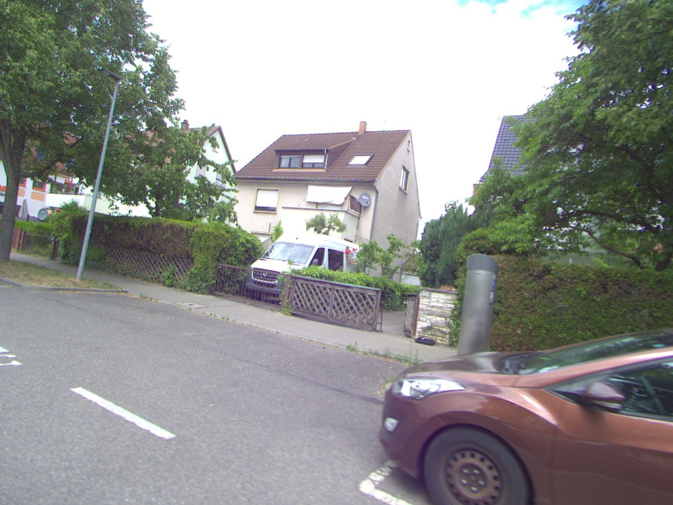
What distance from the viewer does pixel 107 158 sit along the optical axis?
42.7 feet

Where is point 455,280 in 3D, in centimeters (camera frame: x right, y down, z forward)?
(308, 71, 1099)

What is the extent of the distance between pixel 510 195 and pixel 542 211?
31.8 inches

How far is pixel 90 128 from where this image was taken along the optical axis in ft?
43.2

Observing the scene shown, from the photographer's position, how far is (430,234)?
11784 millimetres

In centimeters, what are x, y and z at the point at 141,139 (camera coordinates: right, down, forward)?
(-696, -387, 1461)

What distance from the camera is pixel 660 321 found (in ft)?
24.4

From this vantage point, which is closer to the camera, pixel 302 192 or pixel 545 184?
pixel 545 184

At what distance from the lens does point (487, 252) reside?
9.26m

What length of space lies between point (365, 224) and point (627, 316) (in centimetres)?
1762

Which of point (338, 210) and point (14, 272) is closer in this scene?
point (14, 272)

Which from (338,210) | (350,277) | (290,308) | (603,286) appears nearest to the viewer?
(603,286)

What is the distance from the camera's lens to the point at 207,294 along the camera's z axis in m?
12.9

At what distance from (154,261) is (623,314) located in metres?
13.4

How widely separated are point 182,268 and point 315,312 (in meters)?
5.45

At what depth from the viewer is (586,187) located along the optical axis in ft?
28.5

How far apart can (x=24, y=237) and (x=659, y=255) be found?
24135mm

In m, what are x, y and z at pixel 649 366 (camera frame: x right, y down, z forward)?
(1.76, 0.62, 2.42)

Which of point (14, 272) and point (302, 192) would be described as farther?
point (302, 192)

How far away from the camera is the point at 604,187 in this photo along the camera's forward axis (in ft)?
26.2

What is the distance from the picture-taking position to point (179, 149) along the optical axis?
585 inches

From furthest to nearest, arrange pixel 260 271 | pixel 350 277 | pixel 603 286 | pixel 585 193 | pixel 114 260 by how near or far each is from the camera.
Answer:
pixel 114 260
pixel 350 277
pixel 260 271
pixel 585 193
pixel 603 286

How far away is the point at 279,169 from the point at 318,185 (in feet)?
12.3
